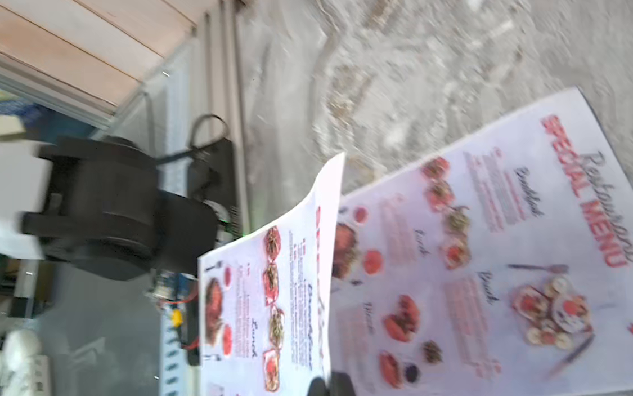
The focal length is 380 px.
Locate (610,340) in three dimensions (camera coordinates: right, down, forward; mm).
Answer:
(137, 61, 171)

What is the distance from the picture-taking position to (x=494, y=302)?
0.207 m

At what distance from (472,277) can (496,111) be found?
98mm

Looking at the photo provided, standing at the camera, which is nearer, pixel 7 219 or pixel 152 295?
pixel 7 219

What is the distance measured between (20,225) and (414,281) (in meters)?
0.231

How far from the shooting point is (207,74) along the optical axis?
47.9cm

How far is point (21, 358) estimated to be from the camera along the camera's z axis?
0.536 meters

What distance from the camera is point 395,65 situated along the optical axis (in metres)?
0.295

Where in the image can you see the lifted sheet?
(270, 329)

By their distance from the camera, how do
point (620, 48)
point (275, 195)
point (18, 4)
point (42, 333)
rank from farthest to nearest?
point (42, 333)
point (18, 4)
point (275, 195)
point (620, 48)

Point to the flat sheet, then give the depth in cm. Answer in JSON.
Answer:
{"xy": [516, 271], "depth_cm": 20.3}

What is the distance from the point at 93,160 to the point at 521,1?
0.297 meters

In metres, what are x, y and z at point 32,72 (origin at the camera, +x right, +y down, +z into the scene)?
(-0.410, -0.170, 0.559)

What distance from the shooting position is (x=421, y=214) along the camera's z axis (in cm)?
24.8

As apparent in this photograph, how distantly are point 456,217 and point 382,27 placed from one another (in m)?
0.171

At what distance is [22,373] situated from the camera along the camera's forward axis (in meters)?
0.518

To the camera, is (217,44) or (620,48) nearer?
(620,48)

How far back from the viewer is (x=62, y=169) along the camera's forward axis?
0.806 feet

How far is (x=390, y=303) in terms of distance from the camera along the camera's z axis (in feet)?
0.812
